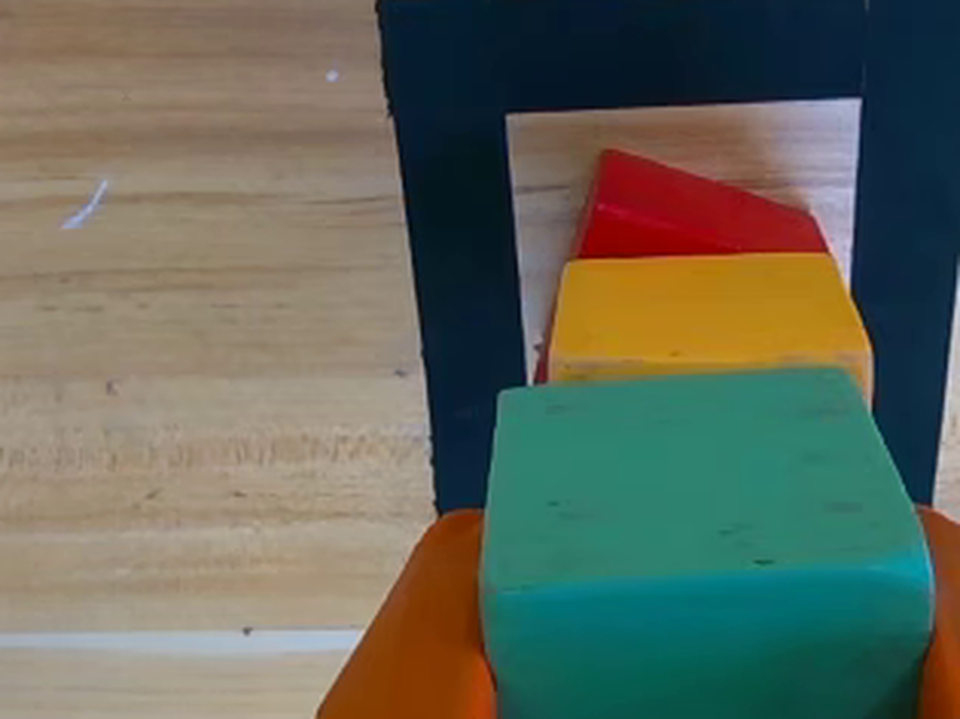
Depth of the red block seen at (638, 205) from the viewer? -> 191 millimetres.
